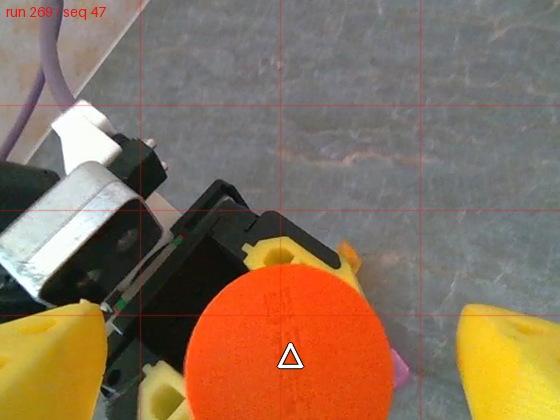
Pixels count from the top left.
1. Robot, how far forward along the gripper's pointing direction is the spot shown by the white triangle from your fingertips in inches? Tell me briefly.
Around 0.3 in forward.
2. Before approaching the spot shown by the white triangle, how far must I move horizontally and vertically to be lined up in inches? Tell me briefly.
You'd go 0.1 in to the right and 0.6 in down.
